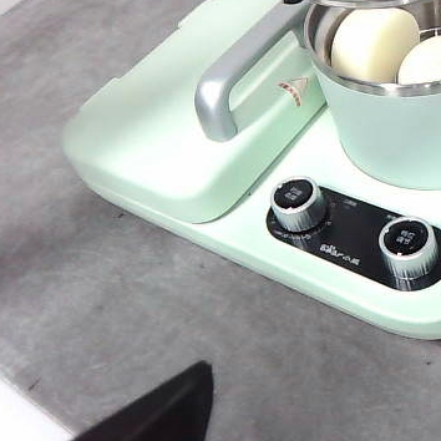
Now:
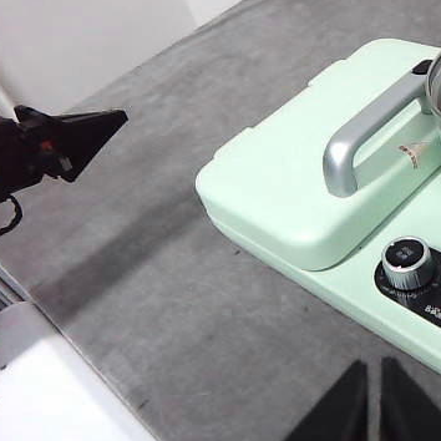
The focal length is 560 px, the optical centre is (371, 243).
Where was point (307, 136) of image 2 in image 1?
[179, 81]
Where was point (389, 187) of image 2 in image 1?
[272, 127]
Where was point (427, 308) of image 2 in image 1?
[323, 247]
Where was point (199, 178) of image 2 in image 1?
[66, 138]
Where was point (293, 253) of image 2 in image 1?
[176, 207]
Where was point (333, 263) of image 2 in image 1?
[221, 213]
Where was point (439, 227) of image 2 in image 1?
[328, 165]
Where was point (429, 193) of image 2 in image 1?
[316, 131]
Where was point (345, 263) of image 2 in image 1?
[235, 211]
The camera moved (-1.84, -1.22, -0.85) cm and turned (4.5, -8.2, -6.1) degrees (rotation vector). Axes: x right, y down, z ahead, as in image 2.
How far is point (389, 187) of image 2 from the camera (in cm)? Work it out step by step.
Same point in image 1: (272, 127)
Lens distortion: small
Without the rotation = (272, 127) rotated by (-4.5, 8.2, 6.1) degrees = (364, 168)
Parallax in x = 364 - 389 = -25 px
Pixels from centre = 364 - 371 = -7 px
Depth = (focal length * move right - pixels from centre * move ahead) / parallax = (560 * (-1.84) - (-7) * (-0.85)) / (-25) = (-1030.4 - 5.95) / (-25) = -1036.35 / (-25) = 41.5 cm
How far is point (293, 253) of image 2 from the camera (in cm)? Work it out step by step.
Same point in image 1: (176, 207)
Lens distortion: small
Without the rotation = (176, 207) rotated by (-4.5, 8.2, 6.1) degrees = (265, 236)
Parallax in x = 265 - 293 = -28 px
Pixels from centre = 265 - 371 = -106 px
Depth = (focal length * move right - pixels from centre * move ahead) / parallax = (560 * (-1.84) - (-106) * (-0.85)) / (-28) = (-1030.4 - 90.1) / (-28) = -1120.5 / (-28) = 40.0 cm
